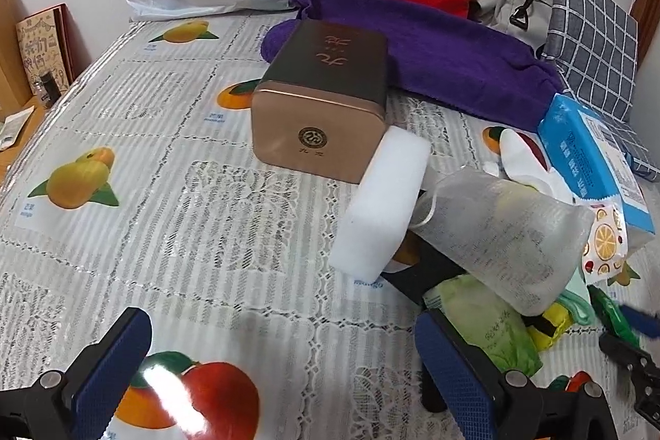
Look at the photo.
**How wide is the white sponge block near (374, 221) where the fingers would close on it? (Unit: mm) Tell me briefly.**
roughly 28 millimetres

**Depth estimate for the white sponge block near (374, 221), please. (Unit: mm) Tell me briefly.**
Somewhere near 139 millimetres.

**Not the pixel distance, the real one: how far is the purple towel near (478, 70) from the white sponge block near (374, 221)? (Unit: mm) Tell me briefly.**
My estimate is 332 millimetres.

